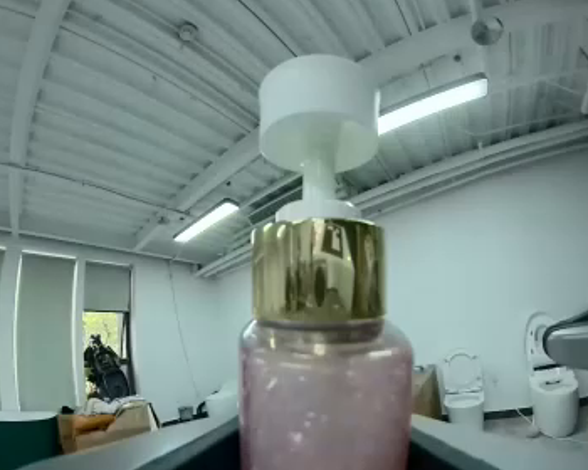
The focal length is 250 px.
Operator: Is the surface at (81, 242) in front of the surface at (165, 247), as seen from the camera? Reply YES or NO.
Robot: YES
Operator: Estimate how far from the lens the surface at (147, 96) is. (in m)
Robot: Roughly 1.65 metres from the viewpoint.
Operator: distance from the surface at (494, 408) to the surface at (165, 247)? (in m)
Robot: Somewhere around 4.76 metres.
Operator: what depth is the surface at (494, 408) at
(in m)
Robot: About 1.66 metres.
